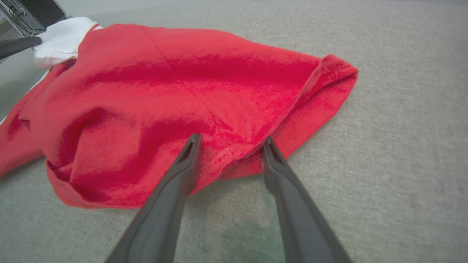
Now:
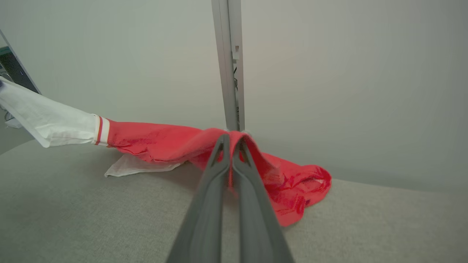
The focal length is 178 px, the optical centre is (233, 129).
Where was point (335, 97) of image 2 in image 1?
out of view
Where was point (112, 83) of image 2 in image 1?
out of view
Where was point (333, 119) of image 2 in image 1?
out of view
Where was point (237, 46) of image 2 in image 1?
out of view
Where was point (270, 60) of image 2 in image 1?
out of view
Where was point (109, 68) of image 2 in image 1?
out of view
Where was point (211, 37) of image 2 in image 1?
out of view
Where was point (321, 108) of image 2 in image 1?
out of view
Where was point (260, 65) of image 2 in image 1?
out of view
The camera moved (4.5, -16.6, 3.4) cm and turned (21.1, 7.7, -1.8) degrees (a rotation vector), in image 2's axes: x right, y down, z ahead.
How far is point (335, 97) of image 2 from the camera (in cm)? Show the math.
In image 1: out of view, so can't triangulate
Estimated depth ≈ 44.3 cm
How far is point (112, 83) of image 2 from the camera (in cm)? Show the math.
In image 1: out of view, so can't triangulate
Estimated depth ≈ 63.0 cm
